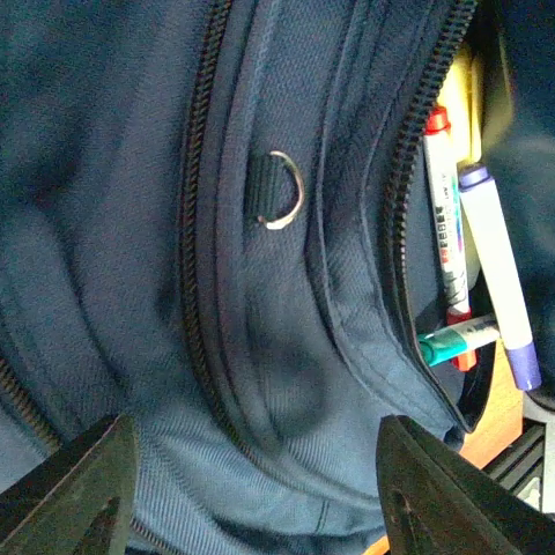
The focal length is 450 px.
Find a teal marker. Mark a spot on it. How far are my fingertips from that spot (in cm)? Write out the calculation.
Where the fingertips would meet: at (258, 442), depth ≈ 9.5 cm
Teal marker: at (456, 338), depth ≈ 21.4 cm
Forward = object depth - fingertip depth = 21.4 - 9.5 = 11.9 cm
Right of the fingertips ≈ 9.5 cm
Down from the fingertips ≈ -0.7 cm
Distance = sqrt(forward^2 + right^2 + down^2) = sqrt(11.9^2 + 9.5^2 + (-0.7)^2) = 15.2 cm
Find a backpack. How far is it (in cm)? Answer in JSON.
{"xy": [87, 231], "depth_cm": 13.3}
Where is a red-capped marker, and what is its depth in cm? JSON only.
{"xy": [446, 219], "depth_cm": 19.0}
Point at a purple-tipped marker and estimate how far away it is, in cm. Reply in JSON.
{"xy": [498, 278], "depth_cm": 19.7}
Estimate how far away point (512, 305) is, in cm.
20.2
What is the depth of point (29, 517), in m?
0.056
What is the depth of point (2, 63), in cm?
12.3
